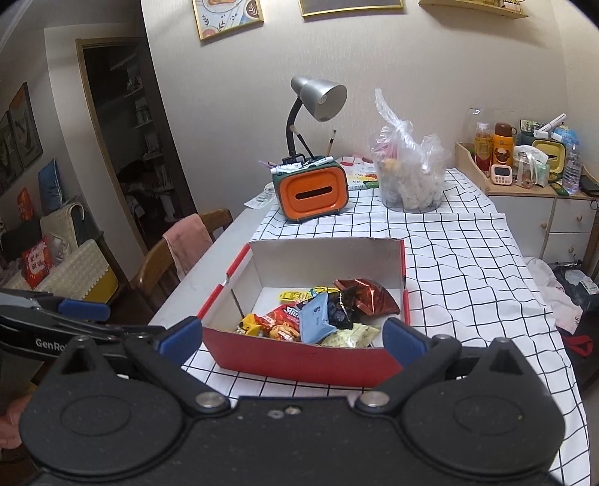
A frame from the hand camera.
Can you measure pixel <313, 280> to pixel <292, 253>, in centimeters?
6.6

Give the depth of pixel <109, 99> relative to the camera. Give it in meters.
2.402

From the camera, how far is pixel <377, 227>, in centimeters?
66.6

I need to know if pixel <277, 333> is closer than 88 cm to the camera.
Yes.

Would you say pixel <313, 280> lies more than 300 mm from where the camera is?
Yes.

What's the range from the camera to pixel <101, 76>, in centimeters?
214.6

